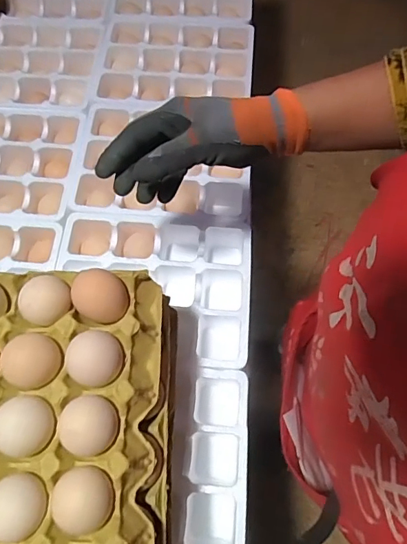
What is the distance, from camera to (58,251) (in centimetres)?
55.8

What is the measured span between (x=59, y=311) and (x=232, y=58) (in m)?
0.55

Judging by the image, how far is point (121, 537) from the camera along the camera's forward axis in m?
0.30

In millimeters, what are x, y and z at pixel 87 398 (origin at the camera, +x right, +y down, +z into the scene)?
(-87, 93, 330)

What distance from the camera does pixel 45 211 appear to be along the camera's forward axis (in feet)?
2.00

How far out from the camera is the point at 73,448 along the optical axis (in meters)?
0.31

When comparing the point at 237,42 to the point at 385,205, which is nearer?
the point at 385,205

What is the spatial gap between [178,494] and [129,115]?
0.51m

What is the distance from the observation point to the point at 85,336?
339mm

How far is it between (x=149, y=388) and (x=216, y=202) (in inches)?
14.13

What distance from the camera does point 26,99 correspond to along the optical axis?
68.0 centimetres

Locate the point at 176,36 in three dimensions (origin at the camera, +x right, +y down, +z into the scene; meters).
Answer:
(-0.047, -0.412, 0.725)

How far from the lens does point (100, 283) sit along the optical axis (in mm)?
359

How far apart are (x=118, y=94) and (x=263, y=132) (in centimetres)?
43.2

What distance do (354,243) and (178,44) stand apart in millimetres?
552

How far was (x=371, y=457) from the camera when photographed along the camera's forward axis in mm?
272

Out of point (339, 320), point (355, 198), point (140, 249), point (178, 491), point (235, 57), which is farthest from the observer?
point (355, 198)

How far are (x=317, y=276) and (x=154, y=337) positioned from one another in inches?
47.18

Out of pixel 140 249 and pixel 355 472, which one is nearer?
pixel 355 472

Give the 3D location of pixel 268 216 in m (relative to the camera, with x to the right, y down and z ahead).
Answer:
(0.231, -0.204, 1.522)

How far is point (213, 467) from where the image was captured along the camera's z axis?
522 millimetres

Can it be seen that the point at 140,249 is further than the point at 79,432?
Yes

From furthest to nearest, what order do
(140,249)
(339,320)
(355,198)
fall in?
(355,198) > (140,249) > (339,320)
